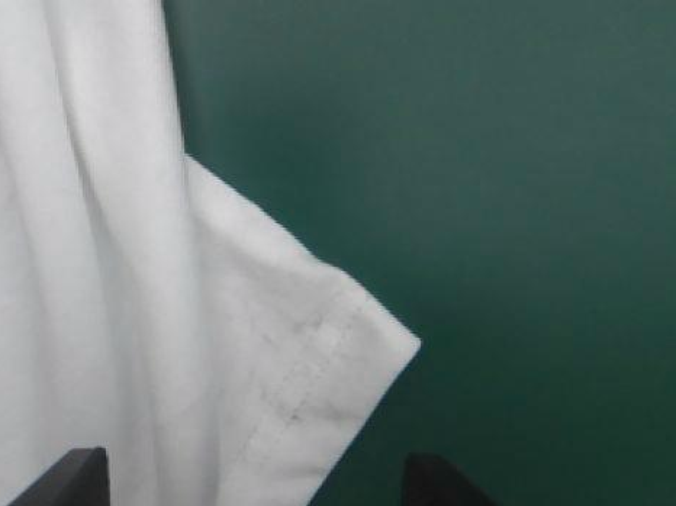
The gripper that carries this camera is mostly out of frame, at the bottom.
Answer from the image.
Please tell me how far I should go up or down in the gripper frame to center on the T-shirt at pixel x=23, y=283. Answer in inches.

The up/down offset of the T-shirt at pixel x=23, y=283 from the tool axis, in the end effector's frame, is 0.8 in up.

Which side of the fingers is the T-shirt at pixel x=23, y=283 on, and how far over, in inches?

I need to move sideways to line up with the T-shirt at pixel x=23, y=283, and the move is 2.1 in to the left.

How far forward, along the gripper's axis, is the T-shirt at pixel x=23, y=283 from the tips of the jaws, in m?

In the pointing direction, the distance still to close between the jaws and the T-shirt at pixel x=23, y=283 is 0.057 m.

